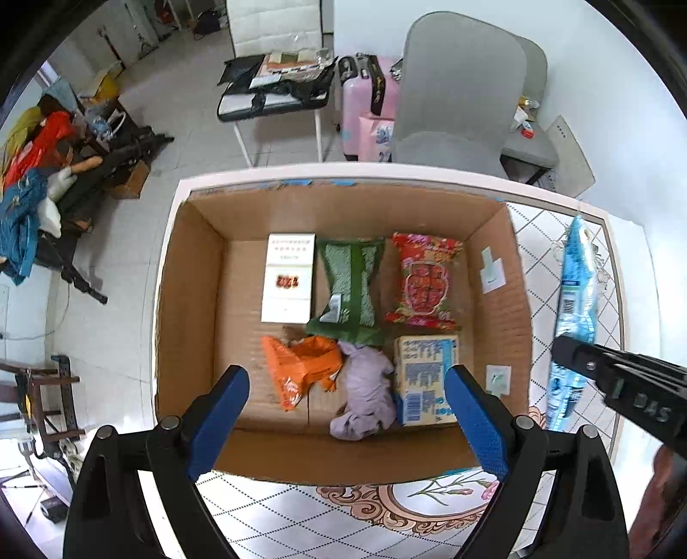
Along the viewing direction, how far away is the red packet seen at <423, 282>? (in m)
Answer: roughly 0.286 m
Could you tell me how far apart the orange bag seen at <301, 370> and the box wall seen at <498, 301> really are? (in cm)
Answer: roughly 21.8 cm
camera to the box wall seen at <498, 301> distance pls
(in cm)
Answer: roughly 25.2 cm
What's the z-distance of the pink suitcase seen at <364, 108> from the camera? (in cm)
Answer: roughly 79.8 cm
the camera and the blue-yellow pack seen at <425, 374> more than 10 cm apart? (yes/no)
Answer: yes
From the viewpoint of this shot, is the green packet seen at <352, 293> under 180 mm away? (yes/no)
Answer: no
